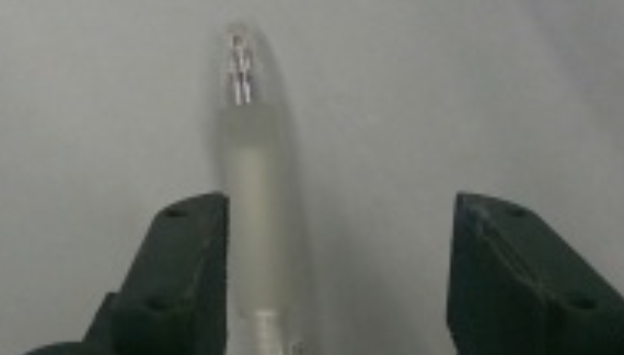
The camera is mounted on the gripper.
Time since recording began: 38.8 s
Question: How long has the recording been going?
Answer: 38.8 seconds.

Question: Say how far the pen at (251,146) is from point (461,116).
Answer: roughly 41 mm

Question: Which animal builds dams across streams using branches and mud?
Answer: The beaver.

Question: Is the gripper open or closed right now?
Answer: It's open.

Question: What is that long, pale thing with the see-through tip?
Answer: A pen.

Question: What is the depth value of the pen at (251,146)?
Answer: roughly 142 mm

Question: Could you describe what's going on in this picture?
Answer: A pale, whitish pen with a clear, shiny tip lies on a plain grey surface. Two dark gripper fingers reach in from the bottom, spread apart, with the pen beside the left one.

